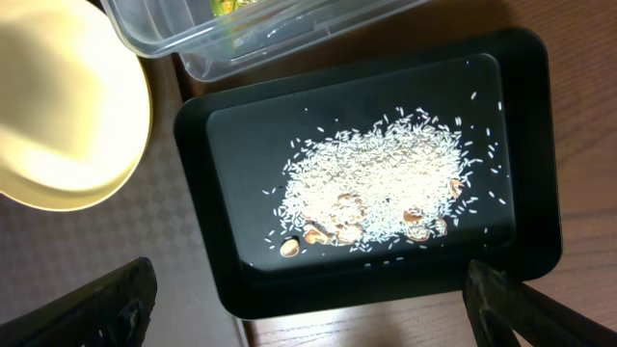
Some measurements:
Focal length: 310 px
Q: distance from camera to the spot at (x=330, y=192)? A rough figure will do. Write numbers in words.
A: Twenty-seven centimetres.
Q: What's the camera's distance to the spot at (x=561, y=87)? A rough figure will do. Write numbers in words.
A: Twenty-five centimetres.
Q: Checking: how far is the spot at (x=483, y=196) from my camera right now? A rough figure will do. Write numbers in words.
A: Twenty-six centimetres.
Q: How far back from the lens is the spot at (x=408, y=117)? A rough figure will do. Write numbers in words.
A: Twenty-six centimetres.
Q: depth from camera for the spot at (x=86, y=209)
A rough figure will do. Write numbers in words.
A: Twenty-nine centimetres.
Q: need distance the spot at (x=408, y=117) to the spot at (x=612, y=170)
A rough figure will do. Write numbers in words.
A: Seventeen centimetres.
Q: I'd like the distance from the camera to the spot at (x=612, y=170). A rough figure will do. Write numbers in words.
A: Twenty-six centimetres.
